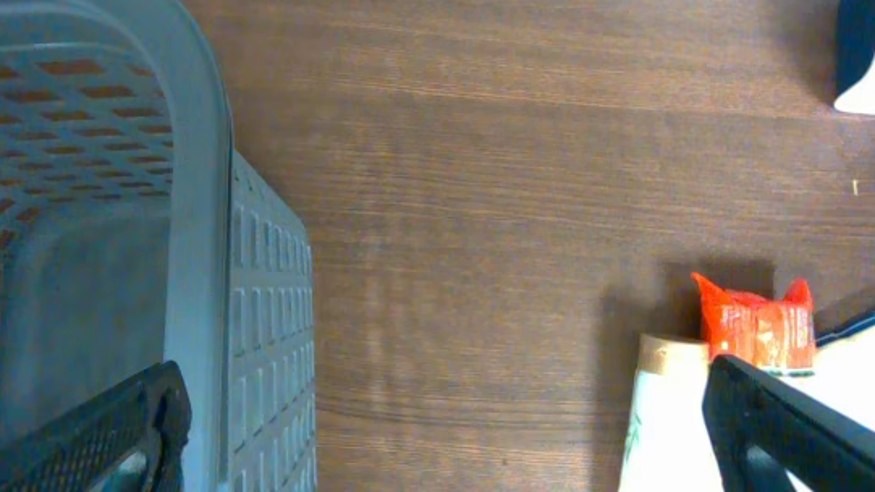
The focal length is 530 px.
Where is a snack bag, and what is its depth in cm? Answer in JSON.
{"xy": [759, 329], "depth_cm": 37.3}
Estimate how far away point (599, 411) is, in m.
0.410
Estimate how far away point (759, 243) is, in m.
0.429
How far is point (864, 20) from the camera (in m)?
0.412
